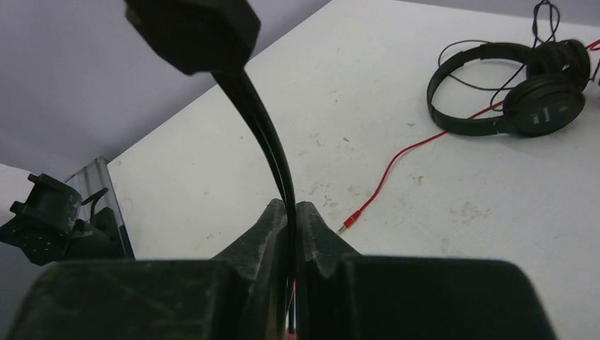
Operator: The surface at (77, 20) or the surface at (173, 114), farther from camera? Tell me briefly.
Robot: The surface at (173, 114) is the more distant one.
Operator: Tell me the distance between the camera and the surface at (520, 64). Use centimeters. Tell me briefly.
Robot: Maybe 42.8cm.
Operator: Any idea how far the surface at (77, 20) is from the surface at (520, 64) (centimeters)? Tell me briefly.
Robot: The distance is about 72.6cm.
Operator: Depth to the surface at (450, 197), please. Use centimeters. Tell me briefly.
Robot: Roughly 34.3cm.
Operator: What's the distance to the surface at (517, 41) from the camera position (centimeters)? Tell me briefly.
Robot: 46.1cm, roughly.
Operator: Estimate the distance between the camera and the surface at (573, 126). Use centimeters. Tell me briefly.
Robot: The depth is 34.4cm.
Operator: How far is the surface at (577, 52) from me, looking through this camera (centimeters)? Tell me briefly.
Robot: Estimated at 32.8cm.
